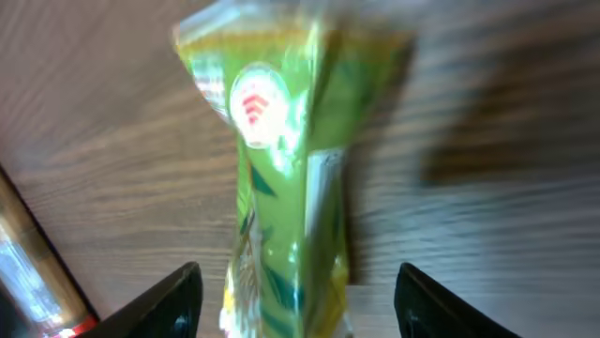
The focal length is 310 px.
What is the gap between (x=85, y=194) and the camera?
22.9 cm

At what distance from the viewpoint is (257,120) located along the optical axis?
0.088 m

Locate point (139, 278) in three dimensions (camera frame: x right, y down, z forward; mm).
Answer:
(-128, 90, 245)

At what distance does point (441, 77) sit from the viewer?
0.098 meters

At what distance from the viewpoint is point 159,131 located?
165 mm

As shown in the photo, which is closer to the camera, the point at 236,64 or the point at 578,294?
the point at 236,64

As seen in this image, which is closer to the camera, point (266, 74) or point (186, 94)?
point (266, 74)

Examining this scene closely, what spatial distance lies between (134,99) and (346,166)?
0.396ft

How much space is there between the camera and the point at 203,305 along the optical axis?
0.714 feet

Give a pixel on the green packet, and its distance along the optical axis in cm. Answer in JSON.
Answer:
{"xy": [280, 188], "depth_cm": 9.3}

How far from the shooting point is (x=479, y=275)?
0.118 metres

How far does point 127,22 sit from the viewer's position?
14.5 cm

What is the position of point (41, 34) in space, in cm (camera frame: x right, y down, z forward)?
(-14.9, -7.8, 17.6)

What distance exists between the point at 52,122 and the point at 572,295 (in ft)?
0.969

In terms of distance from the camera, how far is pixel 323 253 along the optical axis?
0.110 meters

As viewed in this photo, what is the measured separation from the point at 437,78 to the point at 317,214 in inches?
2.31

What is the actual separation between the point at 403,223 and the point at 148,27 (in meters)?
0.144

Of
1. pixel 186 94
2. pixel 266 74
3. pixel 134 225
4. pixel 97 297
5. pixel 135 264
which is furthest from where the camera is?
pixel 97 297
